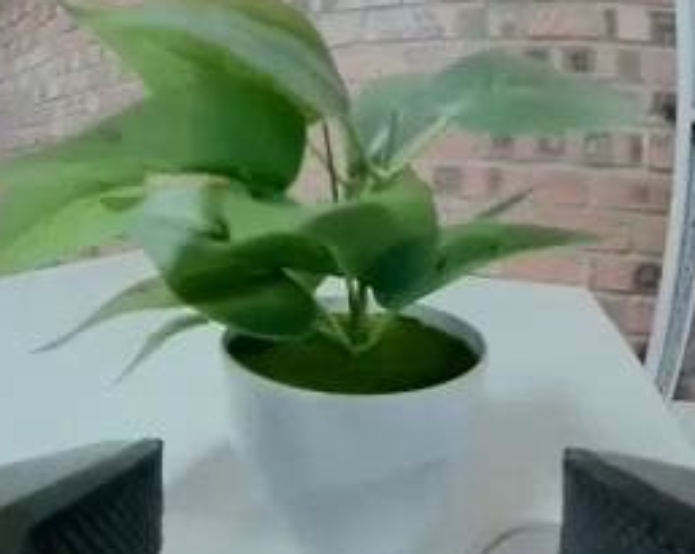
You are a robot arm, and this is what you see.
From the camera, how far is pixel <77, 36>?
Options: 85.2 cm | 40.5 cm | 27.9 cm | 58.7 cm
Answer: 85.2 cm
what depth is pixel <658, 39> at
Options: 156.6 cm | 42.9 cm | 298.9 cm | 82.0 cm
Answer: 42.9 cm
Distance to pixel <663, 295> exceeds distance to pixel <620, 374> by how much?
Options: 30.2 cm | 17.8 cm | 51.2 cm
Answer: 17.8 cm
depth of pixel <523, 155>
Options: 93.8 cm | 162.1 cm | 54.2 cm
Answer: 54.2 cm
Camera-to-pixel <596, 185> range?
Options: 10.8 cm | 23.5 cm | 51.2 cm | 5.0 cm
Answer: 51.2 cm
Find the distance between pixel <493, 171> and the camera.
Options: 32.7 cm | 56.3 cm
Answer: 56.3 cm
